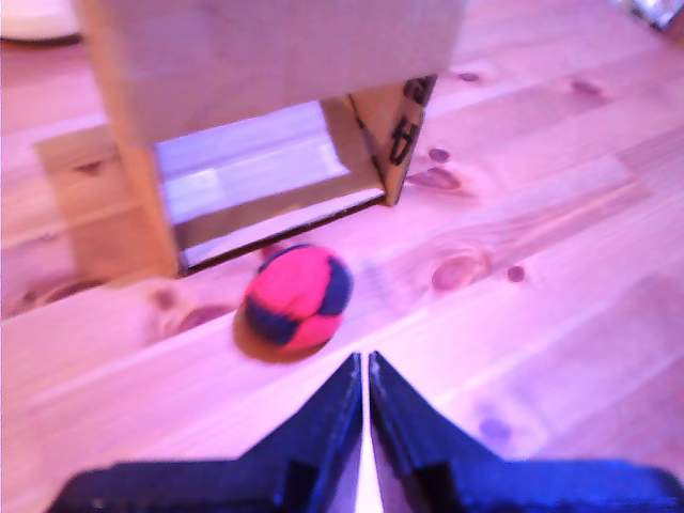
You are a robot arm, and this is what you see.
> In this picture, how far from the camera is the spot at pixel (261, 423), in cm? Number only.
23.6
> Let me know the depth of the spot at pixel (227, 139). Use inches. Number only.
11.5
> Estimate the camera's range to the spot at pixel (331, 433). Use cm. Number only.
8.5
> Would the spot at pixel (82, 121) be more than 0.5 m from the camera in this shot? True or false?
false
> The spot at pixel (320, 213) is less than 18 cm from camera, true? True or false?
false
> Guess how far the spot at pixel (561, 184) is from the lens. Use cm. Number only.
35.4
